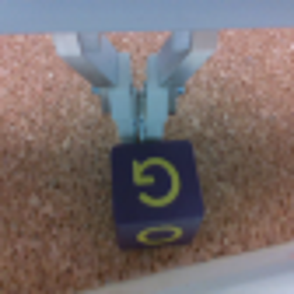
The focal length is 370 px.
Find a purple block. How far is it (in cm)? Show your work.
Position in the image: (155, 190)
Endpoints: (113, 194), (197, 194)
Size in the image = 197 - 113 = 84 px
Physical size: about 3.3 cm
Depth = focal length * physical size / size in the image = 370 * 3.3 / 84 = 14.5 cm
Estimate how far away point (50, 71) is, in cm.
22.2
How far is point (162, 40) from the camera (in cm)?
24.0
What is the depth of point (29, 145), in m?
0.196
